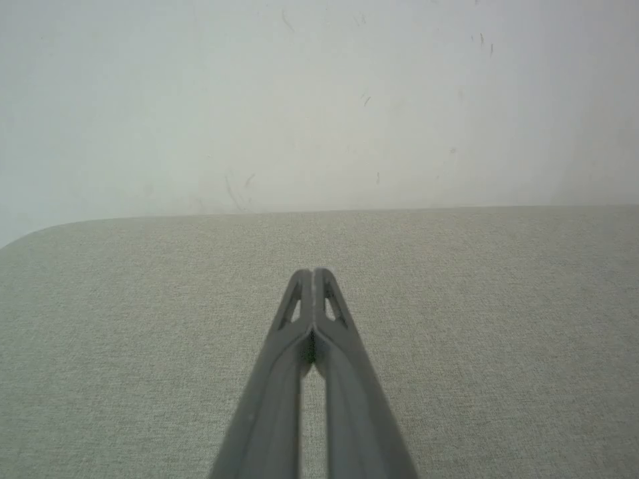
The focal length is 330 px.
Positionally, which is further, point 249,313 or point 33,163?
point 33,163

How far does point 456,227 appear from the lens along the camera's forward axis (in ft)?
1.224

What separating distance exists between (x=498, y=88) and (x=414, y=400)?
49.4 cm

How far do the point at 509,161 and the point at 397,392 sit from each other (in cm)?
51.1

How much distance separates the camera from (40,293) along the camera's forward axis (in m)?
0.311

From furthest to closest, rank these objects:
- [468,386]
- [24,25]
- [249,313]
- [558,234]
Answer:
1. [24,25]
2. [558,234]
3. [249,313]
4. [468,386]

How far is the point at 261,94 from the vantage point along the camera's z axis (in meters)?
0.498

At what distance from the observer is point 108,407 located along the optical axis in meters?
0.210

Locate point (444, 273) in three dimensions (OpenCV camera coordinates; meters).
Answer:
(0.116, 0.031, 0.304)

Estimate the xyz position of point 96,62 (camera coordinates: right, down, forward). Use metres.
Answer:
(-0.326, -0.259, 0.466)

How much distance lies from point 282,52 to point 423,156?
0.919 ft

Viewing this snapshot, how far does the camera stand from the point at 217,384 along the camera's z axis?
0.219 m

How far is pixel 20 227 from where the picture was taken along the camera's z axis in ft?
2.065

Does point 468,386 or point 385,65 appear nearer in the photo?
point 468,386

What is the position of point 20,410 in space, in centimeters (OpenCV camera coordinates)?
(-19.5, 11.2, 21.0)

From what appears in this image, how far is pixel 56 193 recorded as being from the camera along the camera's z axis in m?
0.589

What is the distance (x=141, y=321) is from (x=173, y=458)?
12.1cm

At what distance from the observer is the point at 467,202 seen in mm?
608

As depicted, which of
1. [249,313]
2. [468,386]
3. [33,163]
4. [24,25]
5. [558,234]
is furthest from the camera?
[33,163]

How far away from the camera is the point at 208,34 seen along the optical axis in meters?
0.448

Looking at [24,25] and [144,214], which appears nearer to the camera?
[24,25]

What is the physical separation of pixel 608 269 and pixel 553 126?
34.3cm

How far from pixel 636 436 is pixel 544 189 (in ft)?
1.705
